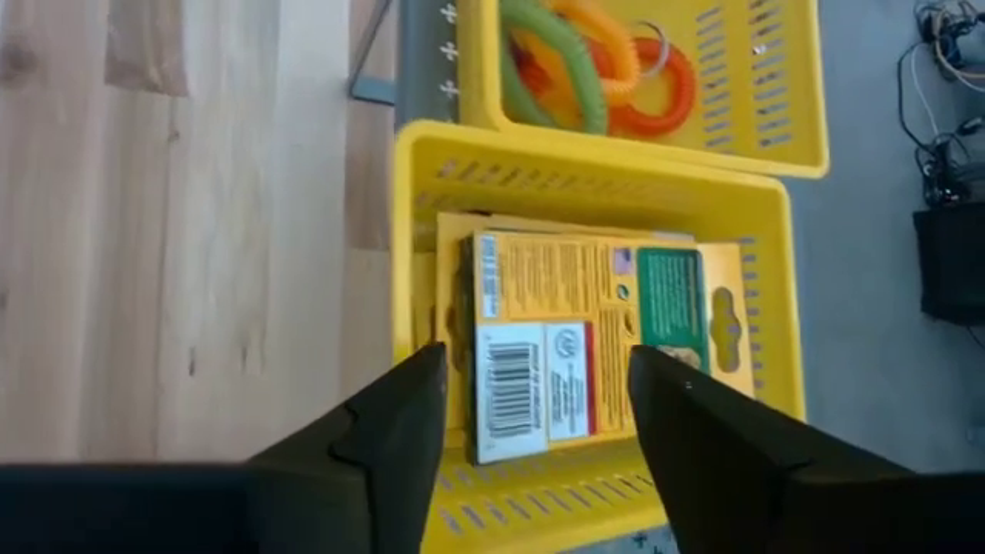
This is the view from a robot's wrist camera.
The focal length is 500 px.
| side offset from the jaws to the yellow basket at (754, 131) (centimetres; use signs: + is right) | 10.4 |
| forward gap from the fingertips along the approach axis to the yellow basket at (754, 131) (centimetres) | 13.1 |
| required vertical TCP shift to the yellow basket at (754, 131), wrist frame (centimetres; positive means down) | -4.0 |
